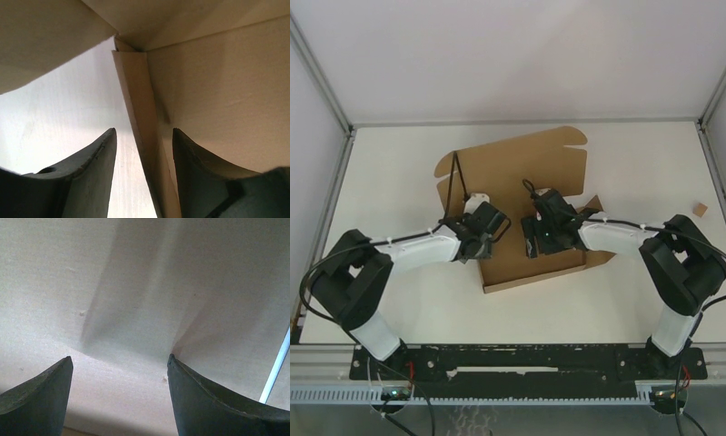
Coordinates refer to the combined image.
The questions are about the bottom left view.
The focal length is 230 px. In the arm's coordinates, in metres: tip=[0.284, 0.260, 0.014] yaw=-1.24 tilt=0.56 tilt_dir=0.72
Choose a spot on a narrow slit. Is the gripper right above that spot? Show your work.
Narrow slit: at (279, 362)
Where the gripper would land: (121, 359)
Gap right in the image ≈ 0.095 m
Gap up in the image ≈ 0.009 m
Image right, in the arm's axes = (cos(yaw), sin(yaw)) = (cos(-1.24), sin(-1.24)) = (0.325, -0.946)
Image up, in the arm's axes = (-sin(yaw), cos(yaw)) = (0.946, 0.325)
Move = gap right × image right + gap up × image up = 0.095 × (0.325, -0.946) + 0.009 × (0.946, 0.325) = (0.039, -0.087) m
Target = tip + move = (0.284, 0.260) + (0.039, -0.087) = (0.323, 0.173) m
Distance to move = √(0.039² + (-0.087)²) = 0.095 m
Lined up (within 0.02 m)? 0.095 ≥ 0.02, so no
